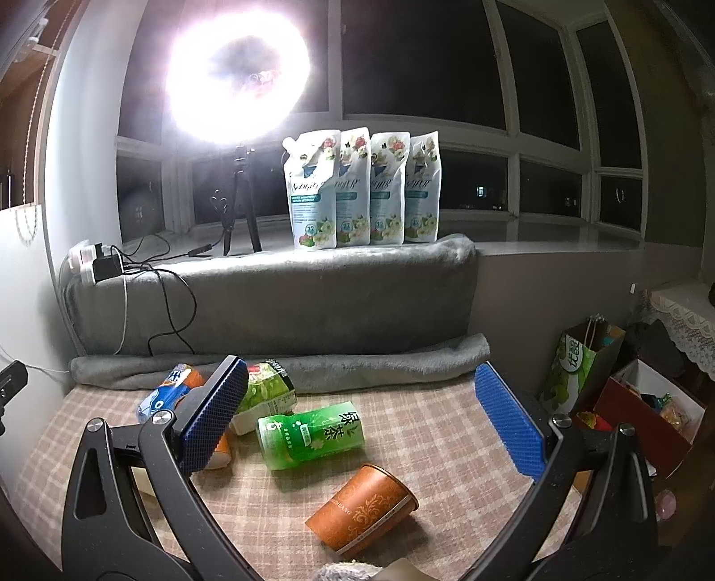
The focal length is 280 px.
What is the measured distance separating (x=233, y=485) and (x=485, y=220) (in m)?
1.383

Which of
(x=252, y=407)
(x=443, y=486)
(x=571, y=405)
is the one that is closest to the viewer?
(x=443, y=486)

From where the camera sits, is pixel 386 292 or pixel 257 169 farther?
pixel 257 169

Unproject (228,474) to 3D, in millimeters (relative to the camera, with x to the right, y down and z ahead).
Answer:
(-158, 233, 245)

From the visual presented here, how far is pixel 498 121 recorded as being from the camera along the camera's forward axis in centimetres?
110.6

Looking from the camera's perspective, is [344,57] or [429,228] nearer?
[429,228]

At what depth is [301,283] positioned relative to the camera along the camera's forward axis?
40.1 cm

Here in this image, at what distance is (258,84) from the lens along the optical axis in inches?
15.69

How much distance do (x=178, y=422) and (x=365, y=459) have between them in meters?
0.285

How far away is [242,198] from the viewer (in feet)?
1.461

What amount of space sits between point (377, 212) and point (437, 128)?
0.851 m

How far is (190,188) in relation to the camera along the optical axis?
1.009 m

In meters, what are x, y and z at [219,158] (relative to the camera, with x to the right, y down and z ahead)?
(-0.606, -0.538, 1.002)

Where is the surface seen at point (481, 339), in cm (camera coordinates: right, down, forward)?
(20.5, 9.5, 42.3)

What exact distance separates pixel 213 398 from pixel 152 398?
0.323 metres

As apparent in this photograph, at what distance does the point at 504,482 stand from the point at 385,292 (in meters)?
0.320

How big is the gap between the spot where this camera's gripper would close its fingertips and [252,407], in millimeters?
241

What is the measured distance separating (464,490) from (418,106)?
132.9cm

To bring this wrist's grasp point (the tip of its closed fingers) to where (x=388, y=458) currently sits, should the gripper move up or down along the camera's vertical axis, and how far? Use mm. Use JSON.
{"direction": "down", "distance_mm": 175}

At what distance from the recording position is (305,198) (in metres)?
0.481

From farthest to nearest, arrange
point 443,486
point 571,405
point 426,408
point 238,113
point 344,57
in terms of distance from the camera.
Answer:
point 344,57 > point 571,405 > point 238,113 > point 426,408 > point 443,486

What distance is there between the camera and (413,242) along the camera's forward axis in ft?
1.771

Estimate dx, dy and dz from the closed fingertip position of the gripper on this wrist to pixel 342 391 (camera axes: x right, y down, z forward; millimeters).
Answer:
(-26, 133, 277)

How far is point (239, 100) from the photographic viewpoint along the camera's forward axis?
39.5 cm

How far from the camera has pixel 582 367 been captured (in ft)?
1.467

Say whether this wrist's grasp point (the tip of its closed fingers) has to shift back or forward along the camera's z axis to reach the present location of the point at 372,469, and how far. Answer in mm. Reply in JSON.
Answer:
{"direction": "forward", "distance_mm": 76}

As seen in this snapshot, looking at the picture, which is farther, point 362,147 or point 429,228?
point 429,228
